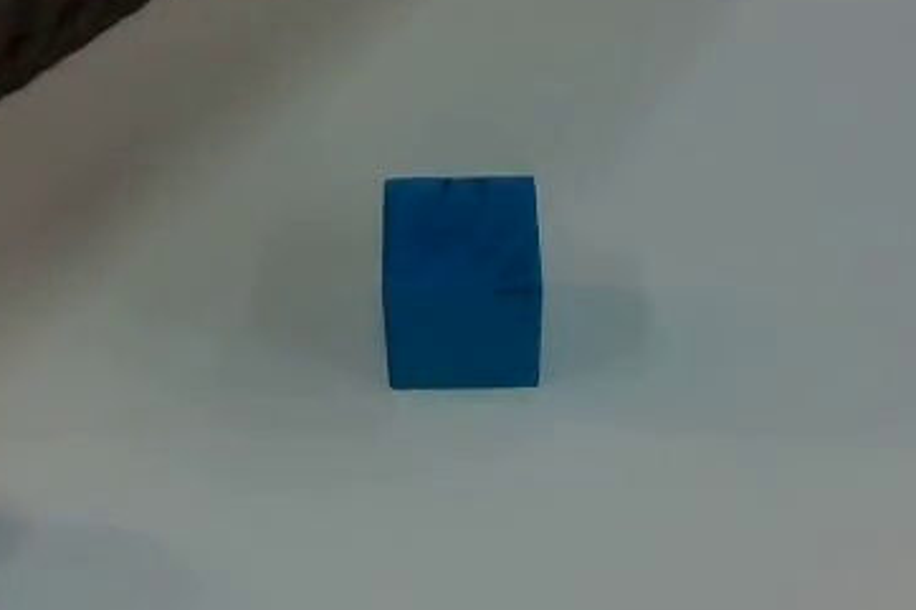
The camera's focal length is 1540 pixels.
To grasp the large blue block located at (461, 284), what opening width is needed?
4.8 centimeters
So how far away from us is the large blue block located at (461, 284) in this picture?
46.8 centimeters
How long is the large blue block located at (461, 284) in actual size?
6.8 centimeters
